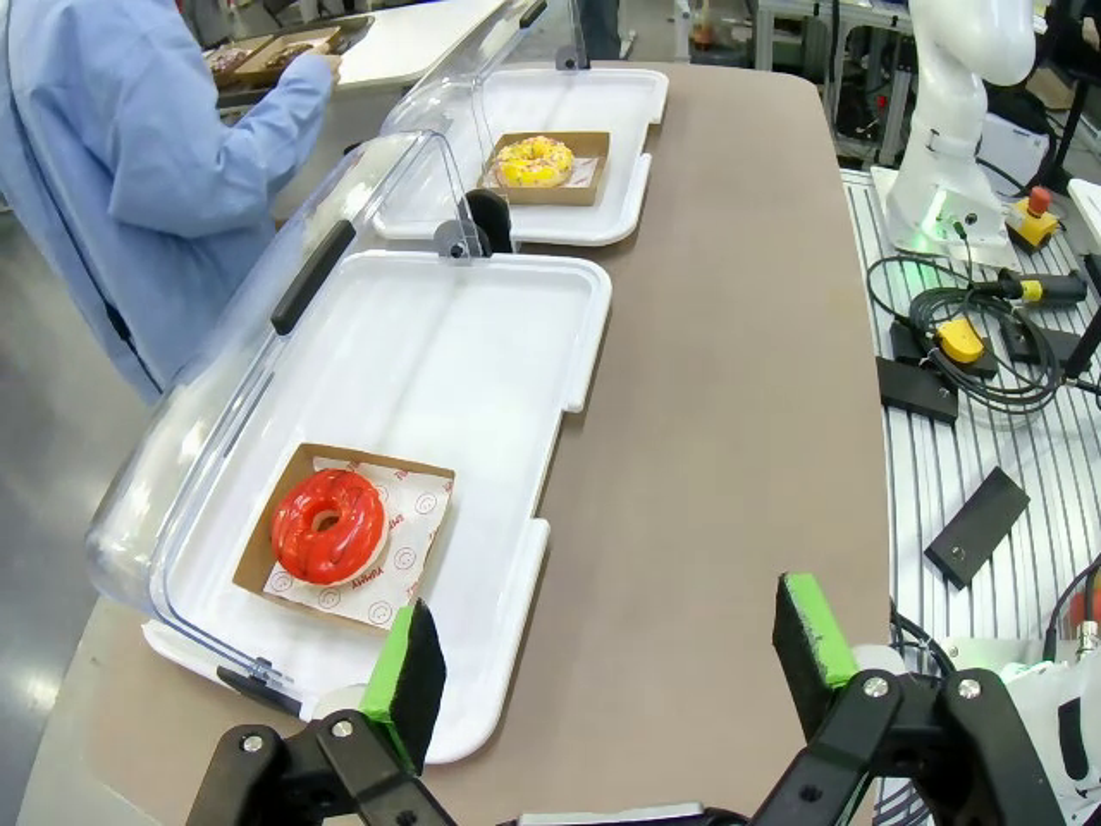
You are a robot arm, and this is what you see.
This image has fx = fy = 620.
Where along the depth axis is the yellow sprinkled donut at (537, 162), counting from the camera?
around 70 cm
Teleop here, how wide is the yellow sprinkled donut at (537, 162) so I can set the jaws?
around 9 cm
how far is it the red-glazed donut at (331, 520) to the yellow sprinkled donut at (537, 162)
around 48 cm
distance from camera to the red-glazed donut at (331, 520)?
around 44 cm
